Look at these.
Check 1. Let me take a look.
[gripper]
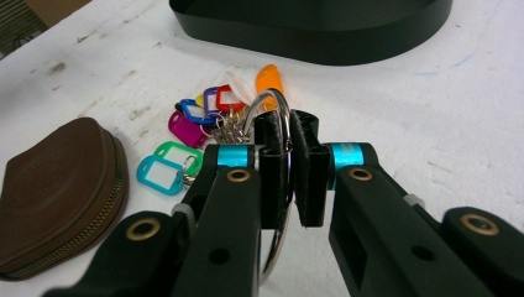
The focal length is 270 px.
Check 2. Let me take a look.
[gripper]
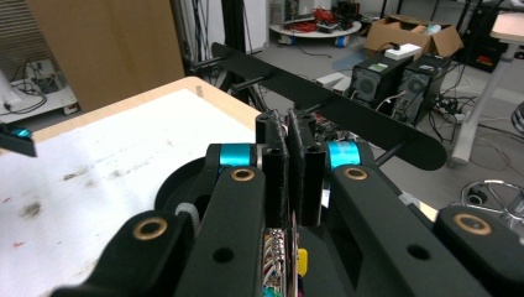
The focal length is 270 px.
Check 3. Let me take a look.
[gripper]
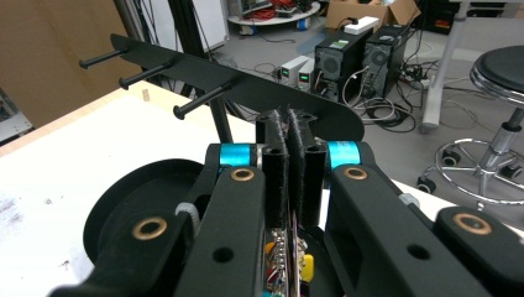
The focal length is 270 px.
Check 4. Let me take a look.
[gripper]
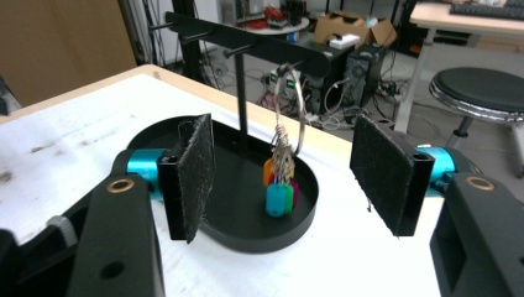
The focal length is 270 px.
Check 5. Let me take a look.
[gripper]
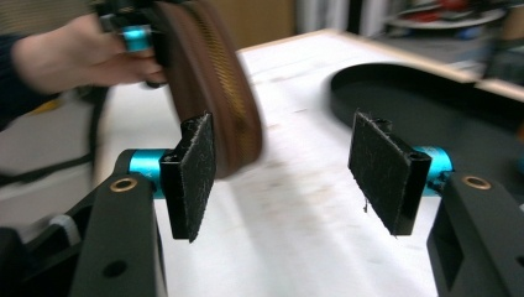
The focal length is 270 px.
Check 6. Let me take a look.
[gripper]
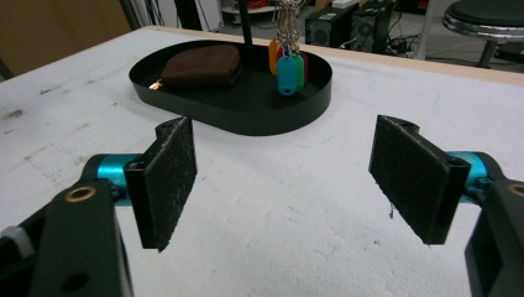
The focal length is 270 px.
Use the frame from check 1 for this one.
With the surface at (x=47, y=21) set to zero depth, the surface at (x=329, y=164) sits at -1.383 m.
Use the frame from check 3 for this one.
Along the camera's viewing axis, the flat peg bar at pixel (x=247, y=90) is 0.168 m out.
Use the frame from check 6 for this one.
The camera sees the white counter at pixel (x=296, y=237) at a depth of 0.187 m.
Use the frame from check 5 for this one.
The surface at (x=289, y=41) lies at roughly 0.673 m from the camera.
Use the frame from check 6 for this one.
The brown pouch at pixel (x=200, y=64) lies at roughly 0.368 m from the camera.
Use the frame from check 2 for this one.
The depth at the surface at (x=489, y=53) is 2.097 m.
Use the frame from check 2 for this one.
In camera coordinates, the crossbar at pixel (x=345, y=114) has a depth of 0.202 m.
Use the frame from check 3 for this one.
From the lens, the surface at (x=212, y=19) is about 2.234 m away.
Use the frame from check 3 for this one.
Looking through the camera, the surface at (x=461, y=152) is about 1.170 m away.
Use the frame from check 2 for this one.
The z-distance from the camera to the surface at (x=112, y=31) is 1.600 m.
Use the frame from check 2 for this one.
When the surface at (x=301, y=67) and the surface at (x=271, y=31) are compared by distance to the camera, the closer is the surface at (x=301, y=67).
